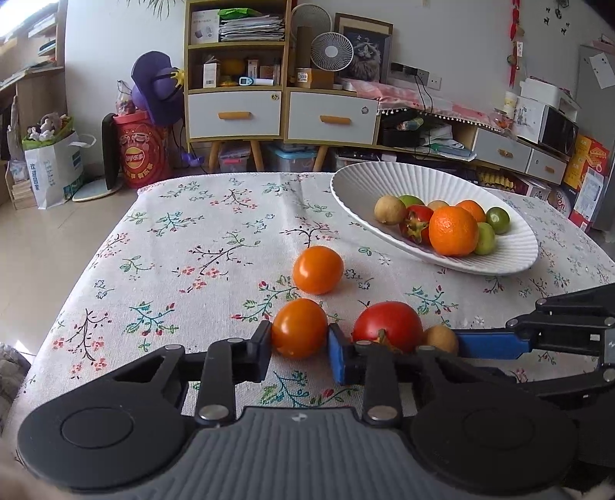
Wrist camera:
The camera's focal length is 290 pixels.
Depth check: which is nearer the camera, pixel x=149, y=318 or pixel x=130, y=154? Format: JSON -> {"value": "pixel x=149, y=318"}
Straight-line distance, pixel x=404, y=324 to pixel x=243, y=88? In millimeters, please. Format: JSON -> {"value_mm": 1072}
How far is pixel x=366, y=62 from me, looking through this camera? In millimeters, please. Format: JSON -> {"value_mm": 1101}
